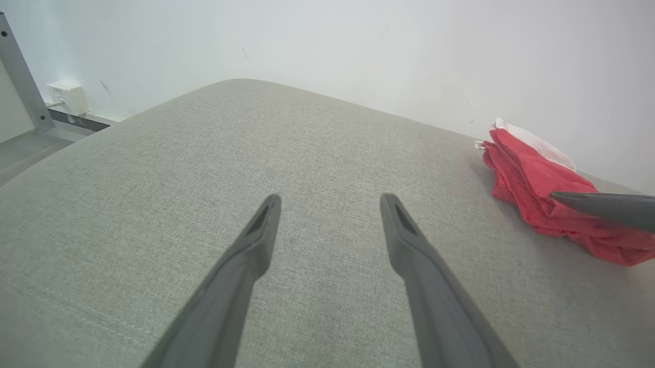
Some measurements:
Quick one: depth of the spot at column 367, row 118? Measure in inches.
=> 16.7 in
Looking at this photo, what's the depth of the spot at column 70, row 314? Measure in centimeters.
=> 16.4 cm
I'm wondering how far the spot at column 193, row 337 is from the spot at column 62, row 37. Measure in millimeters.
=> 1089 mm
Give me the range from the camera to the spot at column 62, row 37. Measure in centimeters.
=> 66.7 cm
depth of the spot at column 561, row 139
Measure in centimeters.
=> 57.5 cm
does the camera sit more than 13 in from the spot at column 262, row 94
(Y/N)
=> Y
